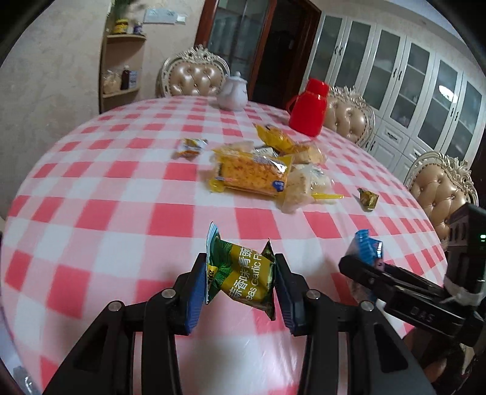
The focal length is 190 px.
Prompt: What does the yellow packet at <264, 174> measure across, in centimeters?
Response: Somewhere near 5.5 centimeters.

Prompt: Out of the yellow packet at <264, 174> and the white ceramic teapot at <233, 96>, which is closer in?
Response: Going with the yellow packet.

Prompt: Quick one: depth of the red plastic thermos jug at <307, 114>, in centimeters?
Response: Close to 60.5 centimeters.

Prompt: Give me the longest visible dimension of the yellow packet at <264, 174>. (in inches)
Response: Estimated 4.3 inches.

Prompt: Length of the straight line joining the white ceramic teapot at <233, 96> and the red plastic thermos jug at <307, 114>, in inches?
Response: My estimate is 11.3 inches.

